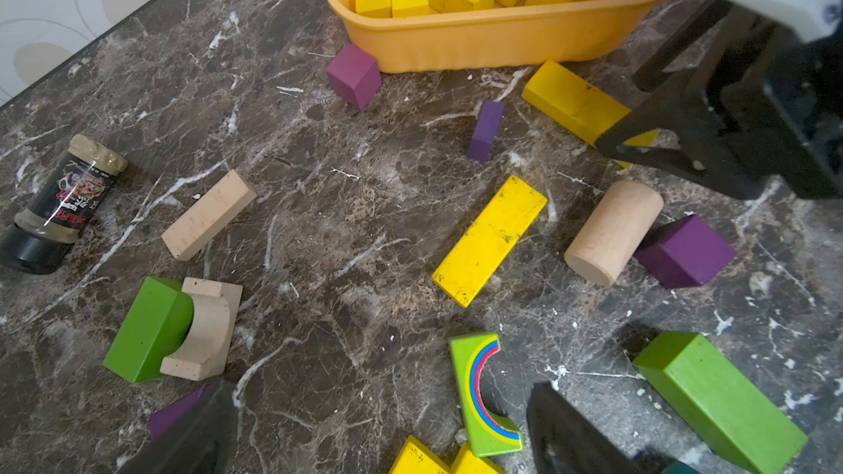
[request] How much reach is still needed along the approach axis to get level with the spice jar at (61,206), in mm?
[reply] around 172 mm
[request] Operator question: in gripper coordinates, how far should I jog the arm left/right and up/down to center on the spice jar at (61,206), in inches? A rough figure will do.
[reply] 10 in left and 1 in down
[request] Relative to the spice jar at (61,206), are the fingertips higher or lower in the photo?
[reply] lower
